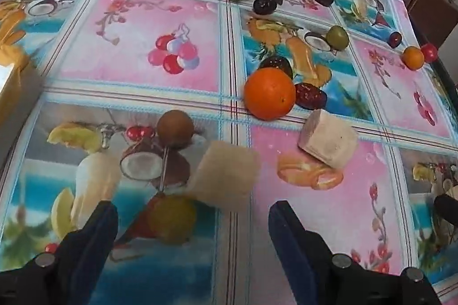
the small dark brown fruit near (175, 125) width (real) (mm)	21
